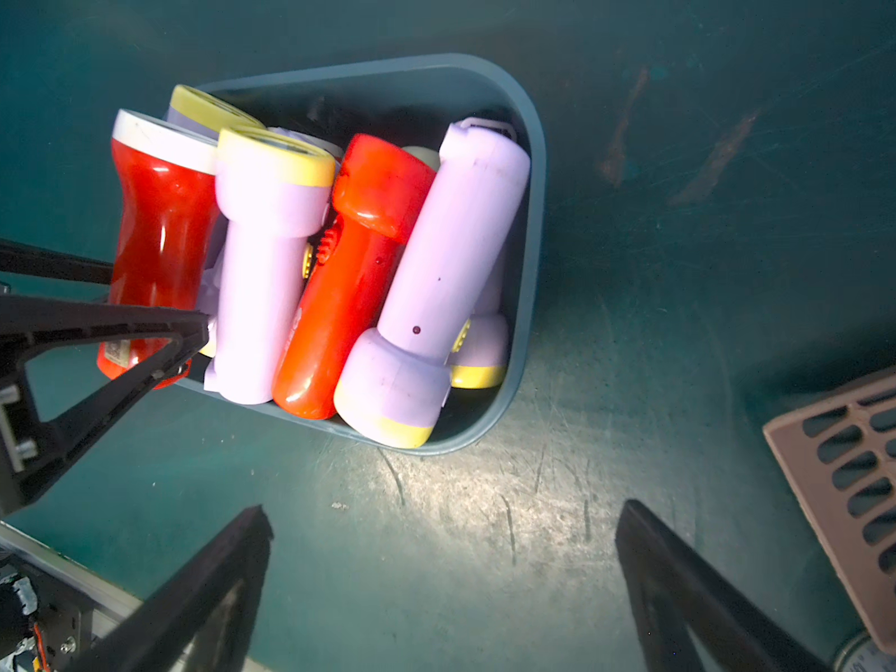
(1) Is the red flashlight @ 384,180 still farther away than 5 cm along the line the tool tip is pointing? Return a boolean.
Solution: true
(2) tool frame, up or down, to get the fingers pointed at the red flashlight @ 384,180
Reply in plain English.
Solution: To aim directly at the red flashlight @ 384,180, the end effector must shift, in its own frame, up.
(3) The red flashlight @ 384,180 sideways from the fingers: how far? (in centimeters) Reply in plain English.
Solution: Seen from the wrist camera, the red flashlight @ 384,180 is offset from the fingertips by 2.6 cm left.
